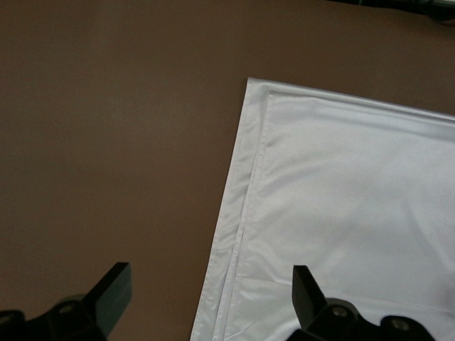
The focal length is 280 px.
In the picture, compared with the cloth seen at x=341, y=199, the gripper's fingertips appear lower.
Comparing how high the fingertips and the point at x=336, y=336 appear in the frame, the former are higher.
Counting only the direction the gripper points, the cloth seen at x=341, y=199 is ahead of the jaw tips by 340 millimeters.
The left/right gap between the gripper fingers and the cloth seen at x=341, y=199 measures 215 millimeters to the right.
